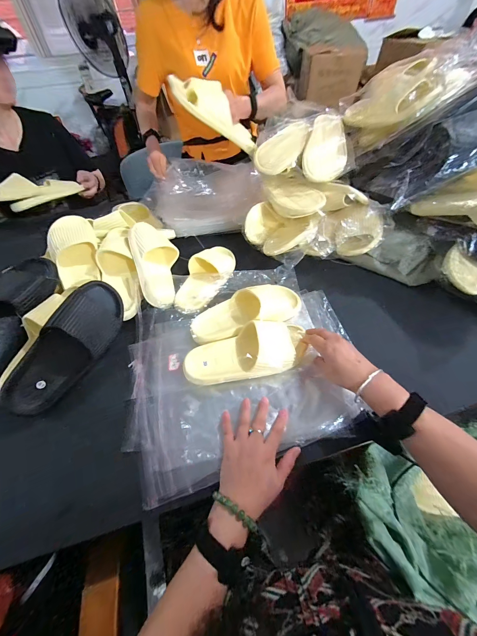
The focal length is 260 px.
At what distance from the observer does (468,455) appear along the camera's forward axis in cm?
31.4

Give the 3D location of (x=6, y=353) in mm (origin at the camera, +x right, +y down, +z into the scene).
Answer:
(-468, 72, 516)

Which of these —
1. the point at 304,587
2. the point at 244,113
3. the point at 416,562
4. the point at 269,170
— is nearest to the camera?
the point at 304,587

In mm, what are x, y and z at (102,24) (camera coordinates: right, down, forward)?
(-922, -1987, 1736)

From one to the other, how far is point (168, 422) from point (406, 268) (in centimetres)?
61.6

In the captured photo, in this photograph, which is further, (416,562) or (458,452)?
(416,562)

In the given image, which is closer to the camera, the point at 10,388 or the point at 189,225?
the point at 10,388

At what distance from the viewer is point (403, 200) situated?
543mm

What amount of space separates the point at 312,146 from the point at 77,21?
220.2 centimetres

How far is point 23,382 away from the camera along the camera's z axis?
0.447m

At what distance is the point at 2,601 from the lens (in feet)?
1.473

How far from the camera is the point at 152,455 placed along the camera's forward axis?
41.4 cm

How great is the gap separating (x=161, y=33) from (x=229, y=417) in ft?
3.471

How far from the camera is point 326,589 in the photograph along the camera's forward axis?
30.0cm

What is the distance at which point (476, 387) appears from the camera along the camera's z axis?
57.1cm

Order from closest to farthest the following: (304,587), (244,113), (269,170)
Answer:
(304,587), (269,170), (244,113)

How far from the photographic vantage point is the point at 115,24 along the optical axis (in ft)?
5.842

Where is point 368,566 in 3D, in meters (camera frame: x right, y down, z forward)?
(0.232, 0.444, 0.457)

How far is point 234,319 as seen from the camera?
0.559m

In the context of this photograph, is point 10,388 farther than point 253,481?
Yes

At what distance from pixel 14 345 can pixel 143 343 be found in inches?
10.11

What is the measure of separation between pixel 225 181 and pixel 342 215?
13.65 inches

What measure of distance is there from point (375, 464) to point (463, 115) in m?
0.721
